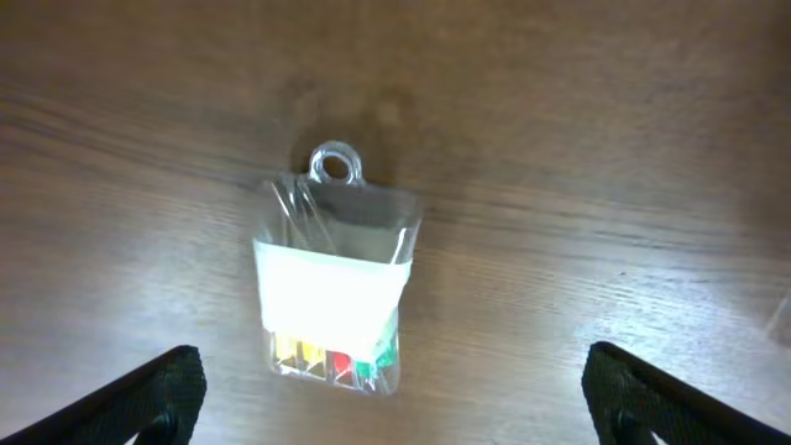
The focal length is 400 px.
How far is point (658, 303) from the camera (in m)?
0.195
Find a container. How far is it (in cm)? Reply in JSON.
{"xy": [336, 226], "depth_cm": 18.4}
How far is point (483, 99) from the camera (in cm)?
16.3
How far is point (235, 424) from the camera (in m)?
0.266
